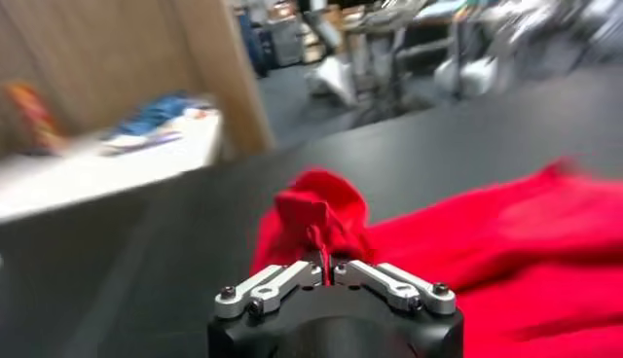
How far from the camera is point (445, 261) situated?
279 millimetres

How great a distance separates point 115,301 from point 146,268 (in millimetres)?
48

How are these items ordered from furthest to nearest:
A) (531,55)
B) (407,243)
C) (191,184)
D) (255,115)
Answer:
(531,55)
(255,115)
(191,184)
(407,243)

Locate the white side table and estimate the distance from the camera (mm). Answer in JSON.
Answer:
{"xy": [97, 169], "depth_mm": 750}

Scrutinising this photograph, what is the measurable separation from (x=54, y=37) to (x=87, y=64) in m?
0.11

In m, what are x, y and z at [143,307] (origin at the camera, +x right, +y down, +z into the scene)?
(-0.170, 0.129, 0.321)

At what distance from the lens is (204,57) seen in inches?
44.77

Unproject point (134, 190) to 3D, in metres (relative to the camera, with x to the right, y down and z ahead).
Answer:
(-0.324, 0.019, 0.581)

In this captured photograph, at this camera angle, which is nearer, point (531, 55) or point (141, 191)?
point (141, 191)

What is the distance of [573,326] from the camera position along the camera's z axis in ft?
0.66

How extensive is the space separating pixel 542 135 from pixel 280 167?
39.0 centimetres

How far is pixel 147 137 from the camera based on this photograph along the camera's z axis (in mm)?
794

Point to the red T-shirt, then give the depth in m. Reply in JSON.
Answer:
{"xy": [467, 243], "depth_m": 0.282}

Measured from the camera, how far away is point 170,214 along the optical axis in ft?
1.56

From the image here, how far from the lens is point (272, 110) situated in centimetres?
367.6

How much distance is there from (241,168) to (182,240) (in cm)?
18.4

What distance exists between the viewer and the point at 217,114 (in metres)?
0.98

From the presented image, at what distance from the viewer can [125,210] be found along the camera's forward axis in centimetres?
52.0

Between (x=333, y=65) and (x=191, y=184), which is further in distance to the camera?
(x=333, y=65)
